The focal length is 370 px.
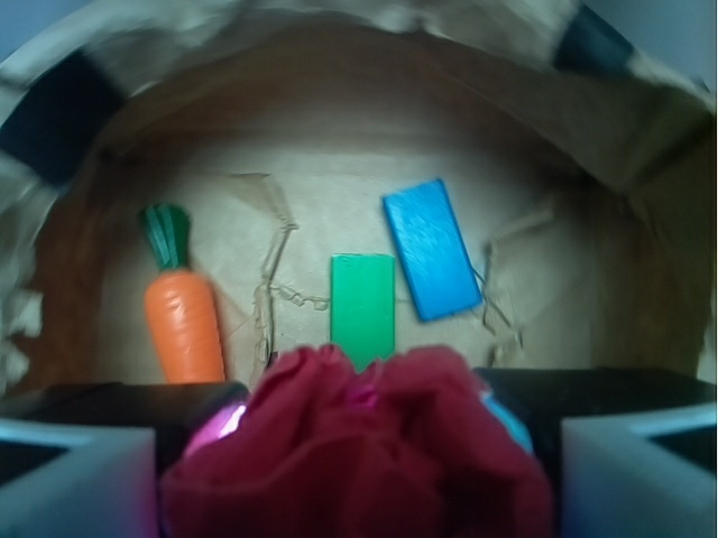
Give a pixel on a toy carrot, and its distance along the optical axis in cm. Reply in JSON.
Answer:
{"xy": [185, 325], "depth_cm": 16.1}

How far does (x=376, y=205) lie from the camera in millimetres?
185

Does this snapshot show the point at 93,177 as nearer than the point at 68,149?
No

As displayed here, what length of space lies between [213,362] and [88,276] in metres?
0.075

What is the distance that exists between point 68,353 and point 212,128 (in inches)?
5.09

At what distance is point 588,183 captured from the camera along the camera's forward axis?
0.175 meters

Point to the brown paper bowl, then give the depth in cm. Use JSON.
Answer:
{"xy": [337, 135], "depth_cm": 18.5}

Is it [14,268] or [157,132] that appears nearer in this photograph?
[14,268]

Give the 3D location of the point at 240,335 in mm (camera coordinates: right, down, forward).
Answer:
(-50, 30, 182)

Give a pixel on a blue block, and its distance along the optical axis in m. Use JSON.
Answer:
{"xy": [432, 246], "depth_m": 0.169}

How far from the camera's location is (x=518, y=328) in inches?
6.94

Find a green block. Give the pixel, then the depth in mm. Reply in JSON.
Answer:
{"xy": [362, 303], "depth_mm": 168}

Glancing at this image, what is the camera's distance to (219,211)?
0.187 m

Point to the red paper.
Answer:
(371, 482)

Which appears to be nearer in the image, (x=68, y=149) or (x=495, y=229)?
(x=68, y=149)

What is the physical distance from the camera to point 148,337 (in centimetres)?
18.3

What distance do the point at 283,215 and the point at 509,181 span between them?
0.114m

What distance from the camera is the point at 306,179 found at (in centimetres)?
18.7

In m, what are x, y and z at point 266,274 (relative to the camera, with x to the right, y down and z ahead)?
(-0.037, 0.000, 0.184)

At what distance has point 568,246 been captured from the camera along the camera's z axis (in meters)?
0.176

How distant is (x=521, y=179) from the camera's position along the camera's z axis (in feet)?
0.591

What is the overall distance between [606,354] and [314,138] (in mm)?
173
